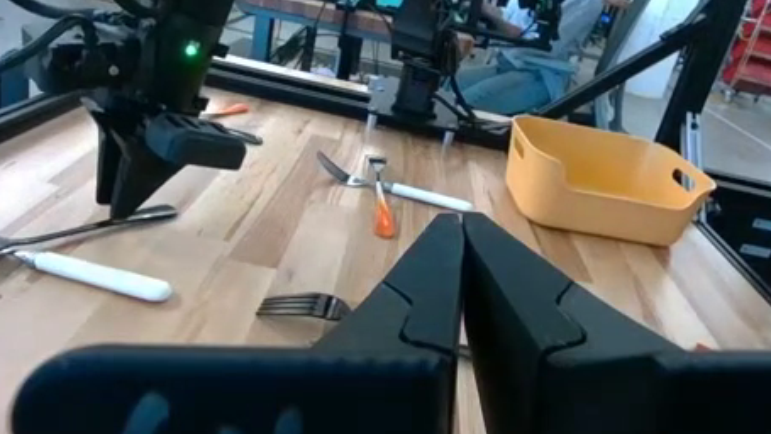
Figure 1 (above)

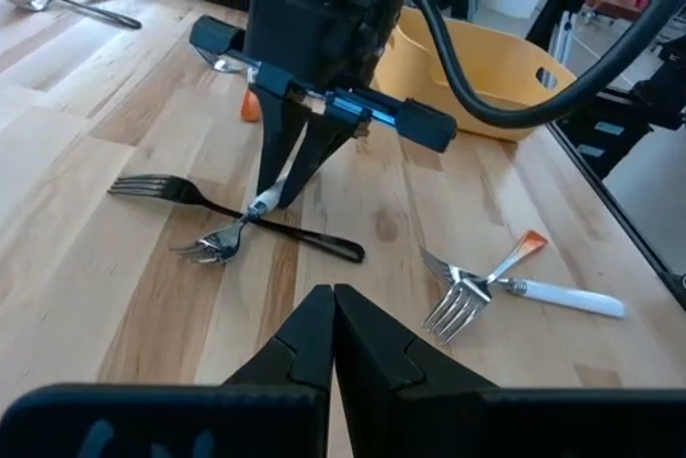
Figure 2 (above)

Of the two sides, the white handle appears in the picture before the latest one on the left.
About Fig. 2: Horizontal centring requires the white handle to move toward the left.
